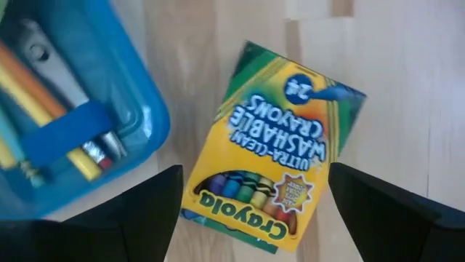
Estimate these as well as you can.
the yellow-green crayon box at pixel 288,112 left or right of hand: Right
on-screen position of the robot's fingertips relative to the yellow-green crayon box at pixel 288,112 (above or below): Below
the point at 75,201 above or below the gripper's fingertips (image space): Below
